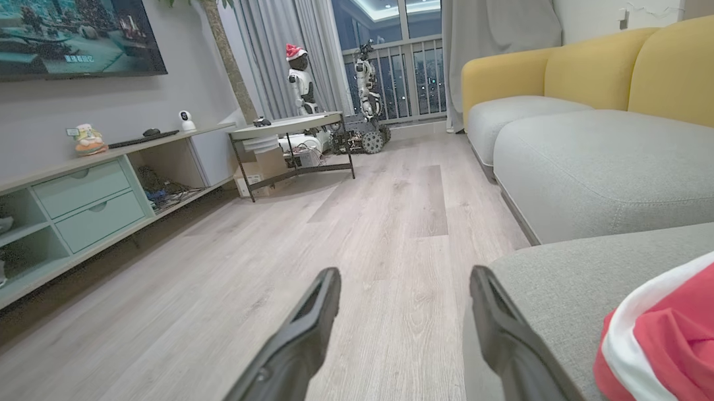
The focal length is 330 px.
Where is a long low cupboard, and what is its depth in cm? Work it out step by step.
Position in the image: (80, 205)
Edges: (73, 159), (118, 240)
Apparent size = sqrt((118 - 73)^2 + (240 - 159)^2) = 93 px
Actual size ≈ 36.9 cm
Depth = focal length * actual size / apparent size = 330 * 36.9 / 93 = 130.9 cm
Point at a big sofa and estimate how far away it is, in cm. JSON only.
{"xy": [640, 159], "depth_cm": 71.2}
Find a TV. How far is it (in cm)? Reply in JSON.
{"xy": [67, 27], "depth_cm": 150.1}
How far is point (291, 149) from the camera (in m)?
2.545
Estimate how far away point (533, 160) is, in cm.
100.6
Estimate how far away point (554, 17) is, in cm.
276.2
